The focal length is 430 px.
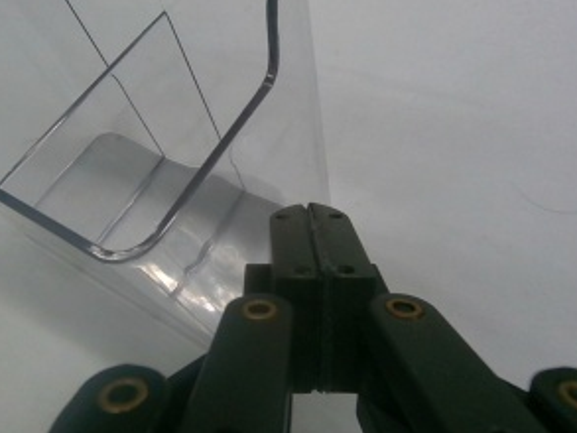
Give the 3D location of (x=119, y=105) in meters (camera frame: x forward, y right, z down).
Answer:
(0.211, -0.086, -0.056)

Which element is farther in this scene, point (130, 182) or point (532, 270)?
point (130, 182)

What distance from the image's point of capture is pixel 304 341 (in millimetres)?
79

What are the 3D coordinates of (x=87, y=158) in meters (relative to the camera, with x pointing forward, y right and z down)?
(0.198, -0.096, -0.028)

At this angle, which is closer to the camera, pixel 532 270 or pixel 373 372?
pixel 373 372

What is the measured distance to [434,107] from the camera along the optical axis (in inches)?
7.21

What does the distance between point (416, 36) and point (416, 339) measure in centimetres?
18.1

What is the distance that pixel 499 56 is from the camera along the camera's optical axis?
0.633 ft

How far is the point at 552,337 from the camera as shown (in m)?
0.132

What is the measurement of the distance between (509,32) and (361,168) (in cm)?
10.1

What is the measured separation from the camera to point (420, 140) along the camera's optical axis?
0.176m

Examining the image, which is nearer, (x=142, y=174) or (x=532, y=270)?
(x=532, y=270)

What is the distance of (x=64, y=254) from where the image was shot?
0.558 feet

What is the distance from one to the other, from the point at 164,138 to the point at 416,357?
166 mm

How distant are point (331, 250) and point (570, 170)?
0.120m

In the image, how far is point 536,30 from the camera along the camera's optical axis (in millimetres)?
198

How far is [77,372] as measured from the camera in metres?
0.145
